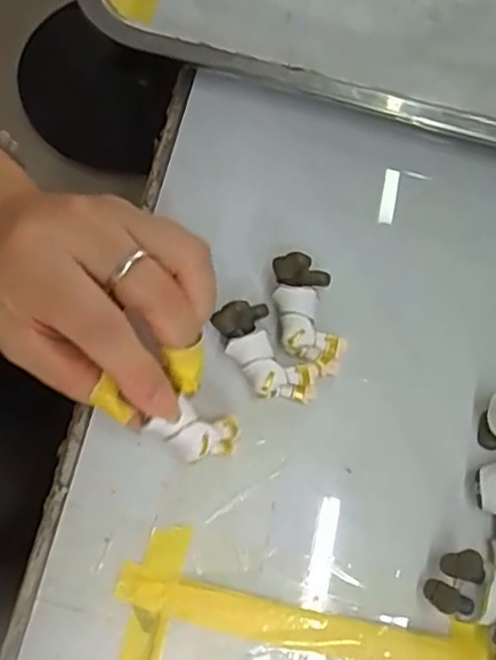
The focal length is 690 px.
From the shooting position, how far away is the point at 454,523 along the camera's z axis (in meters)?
0.27

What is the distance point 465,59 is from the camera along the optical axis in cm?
35.5

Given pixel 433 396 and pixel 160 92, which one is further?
pixel 160 92

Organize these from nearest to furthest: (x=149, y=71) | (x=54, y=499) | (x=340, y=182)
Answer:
1. (x=54, y=499)
2. (x=340, y=182)
3. (x=149, y=71)

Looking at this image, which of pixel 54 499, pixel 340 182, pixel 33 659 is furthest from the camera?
pixel 340 182

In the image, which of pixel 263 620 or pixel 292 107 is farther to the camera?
pixel 292 107

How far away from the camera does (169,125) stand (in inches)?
13.64

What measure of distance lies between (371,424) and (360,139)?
141 mm

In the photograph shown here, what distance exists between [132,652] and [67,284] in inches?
5.34

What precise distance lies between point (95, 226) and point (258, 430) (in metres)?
0.10

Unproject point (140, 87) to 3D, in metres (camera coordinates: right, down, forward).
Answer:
(-0.212, -0.481, 1.387)

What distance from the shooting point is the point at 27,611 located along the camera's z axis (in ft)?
0.85

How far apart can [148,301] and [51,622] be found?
0.12m

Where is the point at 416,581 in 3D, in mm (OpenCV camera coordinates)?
(66, 99, 264)

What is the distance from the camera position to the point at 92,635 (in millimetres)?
250

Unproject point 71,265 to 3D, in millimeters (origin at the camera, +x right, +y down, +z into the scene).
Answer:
(-60, -22, 234)

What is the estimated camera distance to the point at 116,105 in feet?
4.91

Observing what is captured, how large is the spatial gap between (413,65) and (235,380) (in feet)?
0.63

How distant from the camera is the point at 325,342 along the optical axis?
0.28 meters

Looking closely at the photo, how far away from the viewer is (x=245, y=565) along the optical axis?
26.4 cm

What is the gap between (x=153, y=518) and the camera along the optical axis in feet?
0.88

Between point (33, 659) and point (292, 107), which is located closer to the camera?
point (33, 659)

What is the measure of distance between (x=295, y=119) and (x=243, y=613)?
22.8 centimetres
